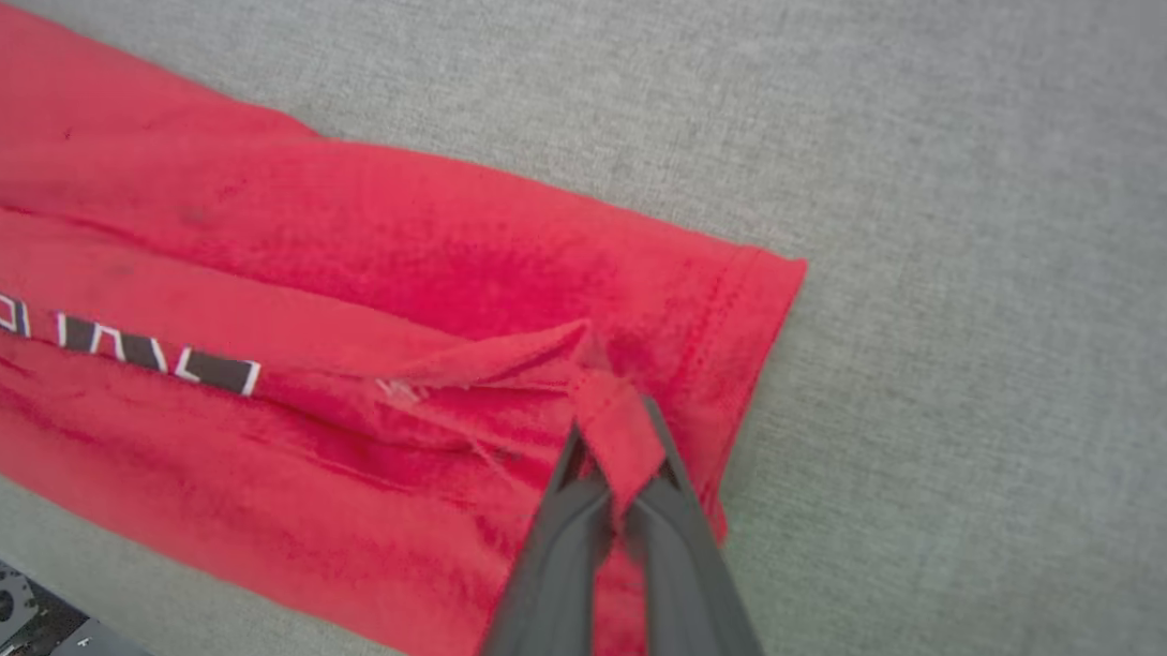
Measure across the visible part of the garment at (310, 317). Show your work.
Physical span ≈ 13.8 cm
Opposite edges: (227, 578), (366, 146)
Apparent span = √((366 − 227)² + (578 − 146)²) = 454 px
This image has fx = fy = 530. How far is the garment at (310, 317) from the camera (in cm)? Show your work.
Distance = focal length × physical span ÷ apparent span = 530 × 13.8 ÷ 454 = 16.1 cm
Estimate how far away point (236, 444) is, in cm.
15.7
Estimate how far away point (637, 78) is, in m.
0.153
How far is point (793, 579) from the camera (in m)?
0.139
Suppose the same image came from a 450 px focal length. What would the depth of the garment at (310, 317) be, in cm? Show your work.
Distance = focal length × physical span ÷ apparent span = 450 × 13.8 ÷ 454 = 13.7 cm
